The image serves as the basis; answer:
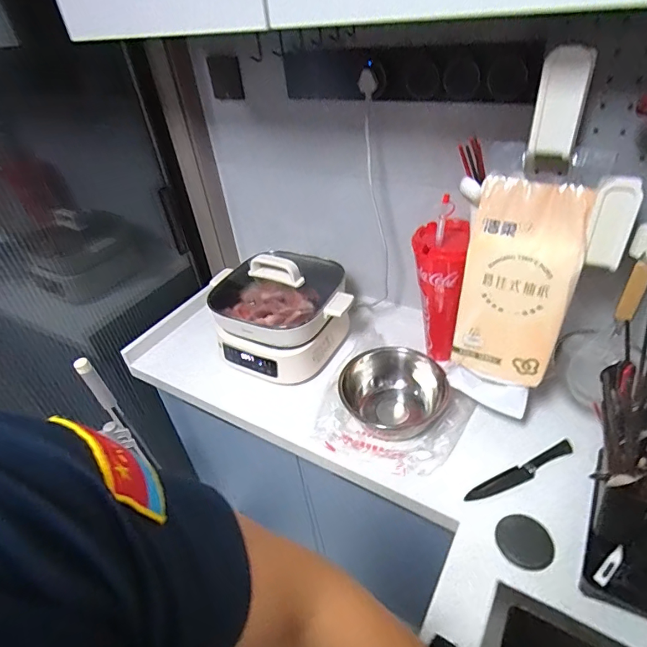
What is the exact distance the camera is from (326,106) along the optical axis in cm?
94.2

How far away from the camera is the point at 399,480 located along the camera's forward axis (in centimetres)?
78.4

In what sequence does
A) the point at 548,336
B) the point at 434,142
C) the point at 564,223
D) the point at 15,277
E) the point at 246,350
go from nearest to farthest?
the point at 564,223 → the point at 548,336 → the point at 434,142 → the point at 246,350 → the point at 15,277

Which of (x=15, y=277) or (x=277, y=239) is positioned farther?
(x=15, y=277)

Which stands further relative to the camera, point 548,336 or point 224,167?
point 224,167

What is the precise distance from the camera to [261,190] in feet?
4.12

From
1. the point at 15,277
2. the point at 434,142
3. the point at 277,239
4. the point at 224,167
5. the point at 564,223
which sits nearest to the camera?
the point at 564,223

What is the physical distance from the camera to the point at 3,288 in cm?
157.7

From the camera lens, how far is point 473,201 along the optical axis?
694 millimetres

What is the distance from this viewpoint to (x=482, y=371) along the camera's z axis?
0.79m

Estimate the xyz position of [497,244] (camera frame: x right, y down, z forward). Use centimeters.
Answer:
(25.7, -11.8, 64.2)

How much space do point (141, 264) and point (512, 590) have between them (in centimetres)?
122.4

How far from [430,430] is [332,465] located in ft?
0.67

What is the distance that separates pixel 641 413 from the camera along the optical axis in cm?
50.4

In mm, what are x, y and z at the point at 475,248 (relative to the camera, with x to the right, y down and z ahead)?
(230, -114, 656)

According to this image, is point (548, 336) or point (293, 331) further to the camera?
point (293, 331)

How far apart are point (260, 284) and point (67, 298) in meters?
0.73

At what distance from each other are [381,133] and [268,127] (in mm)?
341

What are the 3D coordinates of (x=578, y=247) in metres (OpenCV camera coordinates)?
(0.350, -0.105, 0.596)

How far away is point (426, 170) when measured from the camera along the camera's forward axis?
88.9 cm

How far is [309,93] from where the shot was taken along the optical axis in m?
0.91

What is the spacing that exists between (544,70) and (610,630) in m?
0.72

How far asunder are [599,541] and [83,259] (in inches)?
54.51
